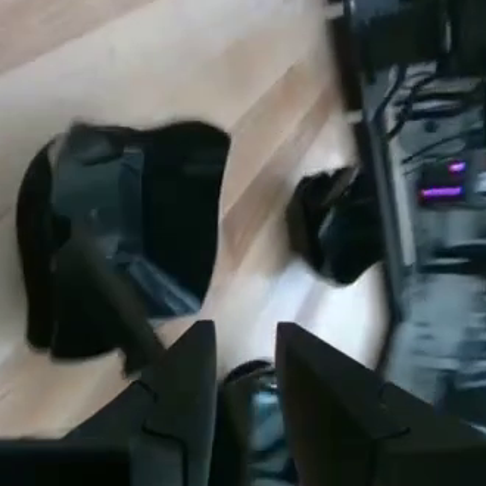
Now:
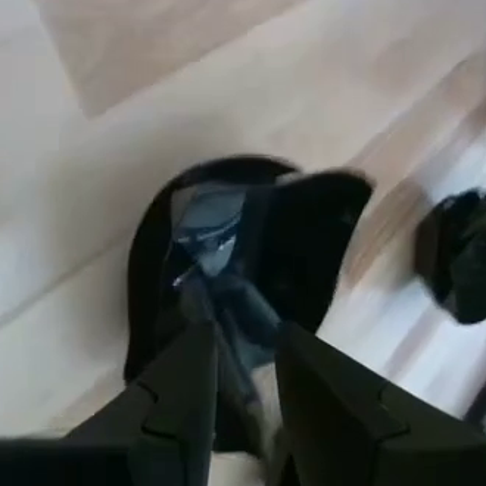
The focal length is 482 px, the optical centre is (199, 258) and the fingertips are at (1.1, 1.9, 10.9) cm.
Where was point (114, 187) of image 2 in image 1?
out of view
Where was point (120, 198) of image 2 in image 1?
out of view
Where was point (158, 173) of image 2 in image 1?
[29, 146]
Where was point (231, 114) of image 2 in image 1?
[95, 97]
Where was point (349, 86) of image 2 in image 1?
[200, 83]
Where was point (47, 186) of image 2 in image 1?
out of view
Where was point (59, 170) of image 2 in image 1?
out of view
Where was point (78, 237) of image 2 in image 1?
out of view
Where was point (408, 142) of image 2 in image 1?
[260, 135]
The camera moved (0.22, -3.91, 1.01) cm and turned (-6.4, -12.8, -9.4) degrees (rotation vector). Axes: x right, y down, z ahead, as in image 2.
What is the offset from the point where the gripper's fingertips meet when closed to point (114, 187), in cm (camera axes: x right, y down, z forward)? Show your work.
Match in image 1: out of view, so can't triangulate
Estimated depth ≈ 17.6 cm
Right of the camera = (x - centre x) · depth / focal length = (114 - 199) · 17.6 / 482 = -3.1 cm
Down from the camera = (y - centre y) · depth / focal length = (187 - 258) · 17.6 / 482 = -2.6 cm
Offset = (right, down, depth) - fingertips = (-3.1, -2.6, 17.6) - (1.1, 1.9, 10.9) = (-4.2, -4.5, 6.7) cm
Between the fingers? no
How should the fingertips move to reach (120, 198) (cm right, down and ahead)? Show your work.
Match in image 1: out of view, so can't triangulate
Estimated depth ≈ 17.9 cm
Right of the camera = (x - centre x) · depth / focal length = (120 - 199) · 17.9 / 482 = -2.9 cm
Down from the camera = (y - centre y) · depth / focal length = (198 - 258) · 17.9 / 482 = -2.2 cm
Offset = (right, down, depth) - fingertips = (-2.9, -2.2, 17.9) - (1.1, 1.9, 10.9) = (-4.0, -4.1, 7.0) cm
Between the fingers? no
